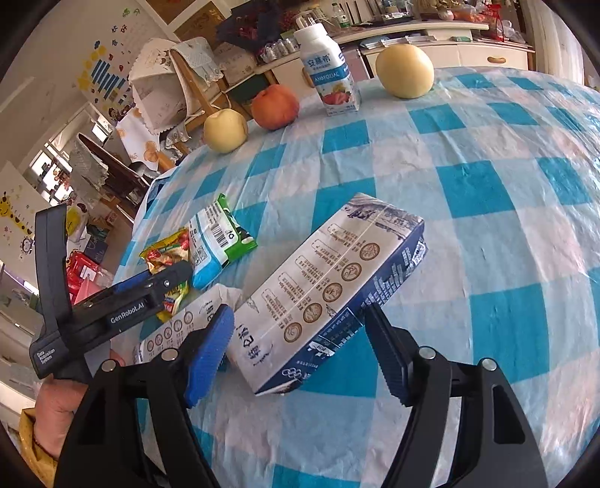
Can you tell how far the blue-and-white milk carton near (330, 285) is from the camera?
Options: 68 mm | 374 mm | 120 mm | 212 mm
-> 120 mm
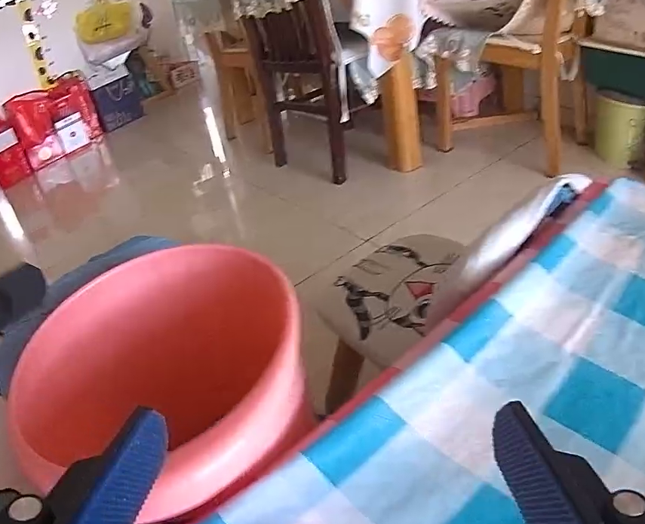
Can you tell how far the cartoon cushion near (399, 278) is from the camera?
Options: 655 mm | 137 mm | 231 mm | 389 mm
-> 655 mm
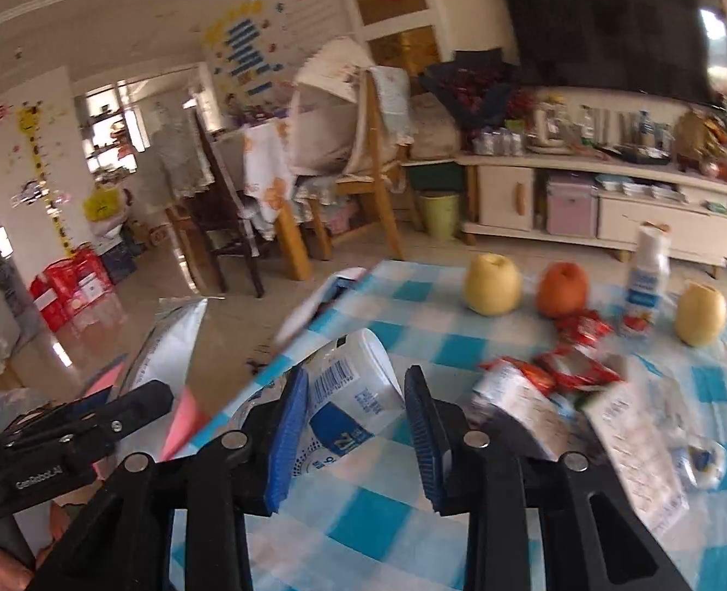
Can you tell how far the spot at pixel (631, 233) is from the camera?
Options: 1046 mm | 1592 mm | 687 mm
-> 1046 mm
